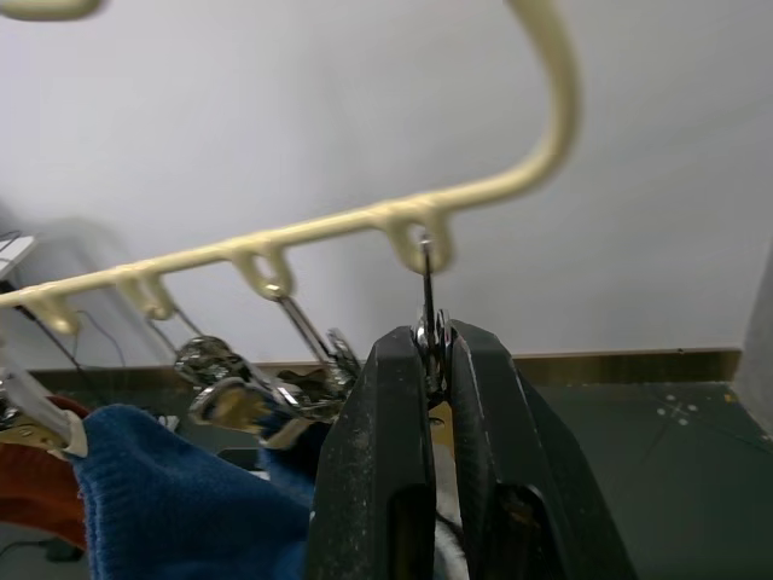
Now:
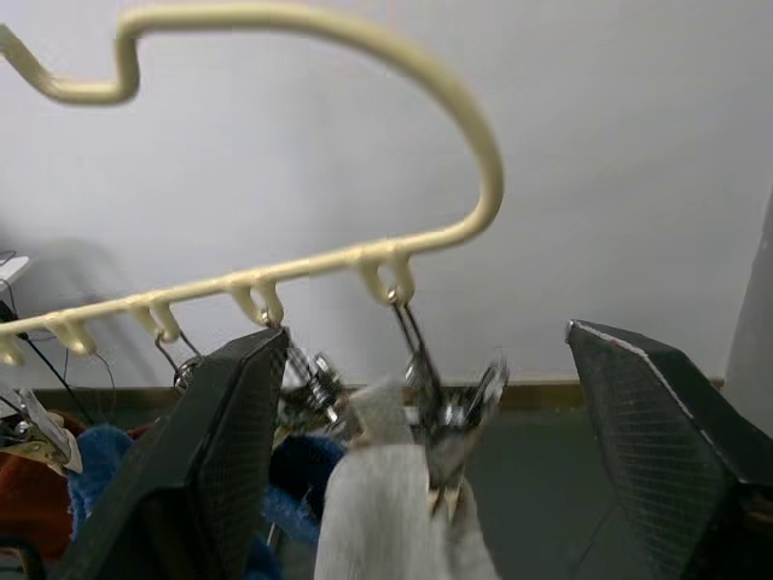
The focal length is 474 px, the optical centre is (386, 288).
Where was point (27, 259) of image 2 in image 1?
[31, 238]
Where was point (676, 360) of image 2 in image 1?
on the gripper
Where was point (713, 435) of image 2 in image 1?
on the gripper
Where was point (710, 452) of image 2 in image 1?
on the gripper
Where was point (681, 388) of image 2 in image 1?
on the gripper
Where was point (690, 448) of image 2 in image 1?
on the gripper
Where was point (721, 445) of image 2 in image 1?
on the gripper
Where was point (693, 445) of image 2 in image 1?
on the gripper
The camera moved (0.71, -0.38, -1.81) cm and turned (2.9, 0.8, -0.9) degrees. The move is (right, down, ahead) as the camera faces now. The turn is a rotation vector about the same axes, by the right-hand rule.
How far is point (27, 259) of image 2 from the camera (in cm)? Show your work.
Match in image 1: (31, 238)
Lens distortion: small
Corrected for the turn = (31, 238) rotated by (-2.9, -0.8, 0.9) degrees = (23, 256)
Shift in x = 23 - 27 = -4 px, too small to triangulate
Estimated depth ≈ 95.0 cm
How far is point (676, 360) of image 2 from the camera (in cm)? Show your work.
Match in image 1: it moves with the camera, so can't triangulate
Estimated depth ≈ 7.6 cm
